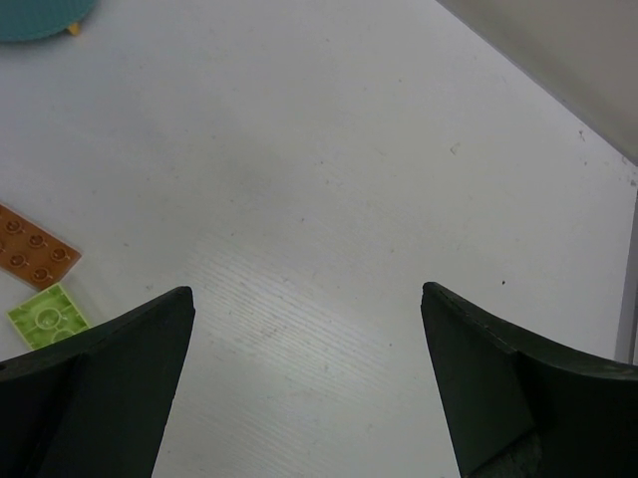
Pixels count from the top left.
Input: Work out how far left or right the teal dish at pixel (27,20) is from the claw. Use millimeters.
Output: Approximately 195mm left.
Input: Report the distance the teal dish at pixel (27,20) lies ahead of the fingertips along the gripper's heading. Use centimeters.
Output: The teal dish at pixel (27,20) is 20.9cm ahead.
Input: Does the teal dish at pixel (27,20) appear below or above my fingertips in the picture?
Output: In the picture, the teal dish at pixel (27,20) is above the fingertips.
